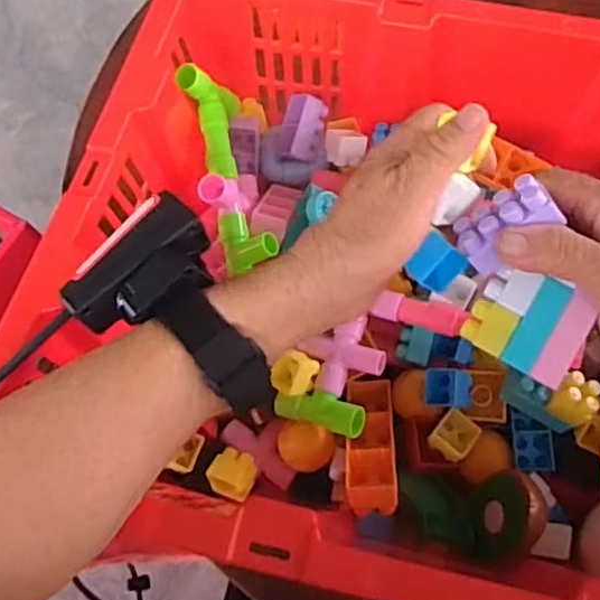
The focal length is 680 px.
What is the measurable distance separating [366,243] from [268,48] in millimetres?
243

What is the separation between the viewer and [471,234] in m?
0.32

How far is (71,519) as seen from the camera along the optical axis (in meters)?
0.27

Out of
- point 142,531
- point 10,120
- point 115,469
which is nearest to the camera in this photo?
point 115,469

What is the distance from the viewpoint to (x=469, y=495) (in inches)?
17.10

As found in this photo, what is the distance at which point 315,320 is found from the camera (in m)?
0.32

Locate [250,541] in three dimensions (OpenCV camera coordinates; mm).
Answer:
(-22, 108, 312)

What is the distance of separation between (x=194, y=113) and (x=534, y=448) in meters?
0.31

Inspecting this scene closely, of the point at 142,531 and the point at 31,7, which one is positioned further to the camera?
the point at 31,7

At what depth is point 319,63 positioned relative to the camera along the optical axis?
481mm

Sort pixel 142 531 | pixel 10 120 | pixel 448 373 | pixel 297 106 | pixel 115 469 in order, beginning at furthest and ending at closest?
pixel 10 120, pixel 297 106, pixel 448 373, pixel 142 531, pixel 115 469

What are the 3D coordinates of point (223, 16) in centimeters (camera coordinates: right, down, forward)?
(-5.3, -19.5, 46.2)

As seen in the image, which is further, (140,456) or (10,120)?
(10,120)

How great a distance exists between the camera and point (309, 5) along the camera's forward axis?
443mm

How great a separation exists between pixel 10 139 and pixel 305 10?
92.8 centimetres

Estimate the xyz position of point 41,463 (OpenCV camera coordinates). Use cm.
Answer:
(-9.8, 6.2, 26.8)

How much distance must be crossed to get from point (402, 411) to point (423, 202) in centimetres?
18.5

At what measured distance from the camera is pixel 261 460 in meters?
0.46

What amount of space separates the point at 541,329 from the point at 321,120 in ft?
0.82

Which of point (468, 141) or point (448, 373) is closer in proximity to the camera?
point (468, 141)

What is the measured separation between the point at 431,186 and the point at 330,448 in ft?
0.67

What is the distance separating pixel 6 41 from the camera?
130.3 cm

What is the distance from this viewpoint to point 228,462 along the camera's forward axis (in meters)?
0.44
